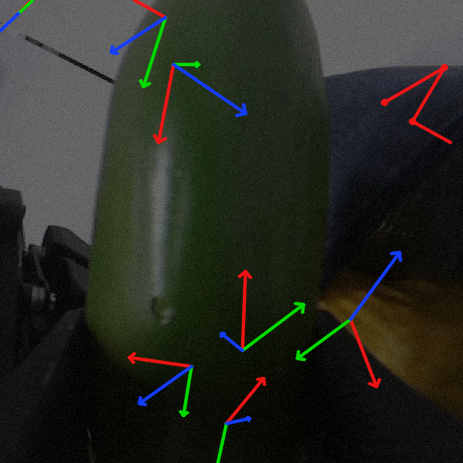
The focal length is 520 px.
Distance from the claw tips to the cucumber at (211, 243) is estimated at 1.7in.
